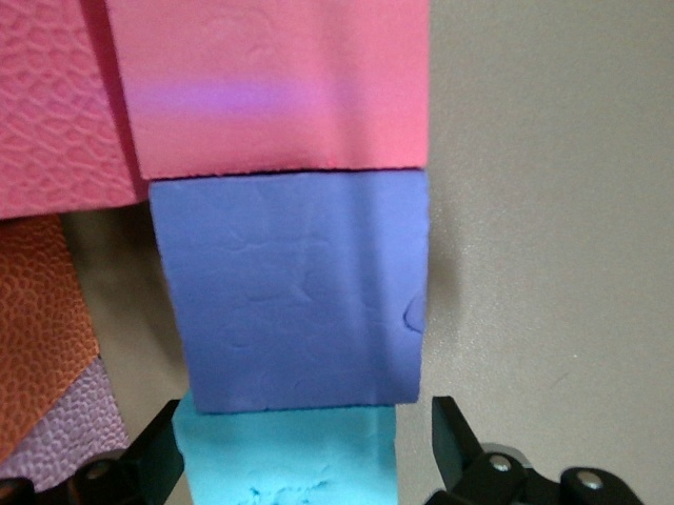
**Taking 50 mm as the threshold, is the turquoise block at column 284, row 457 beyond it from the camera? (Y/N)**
Y

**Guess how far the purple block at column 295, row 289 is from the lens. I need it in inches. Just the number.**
3.7

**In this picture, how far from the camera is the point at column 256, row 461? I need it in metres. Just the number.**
0.109

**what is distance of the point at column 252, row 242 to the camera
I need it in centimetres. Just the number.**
9.1

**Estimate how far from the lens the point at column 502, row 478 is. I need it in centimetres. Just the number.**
9.7

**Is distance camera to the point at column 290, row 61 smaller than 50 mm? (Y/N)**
N

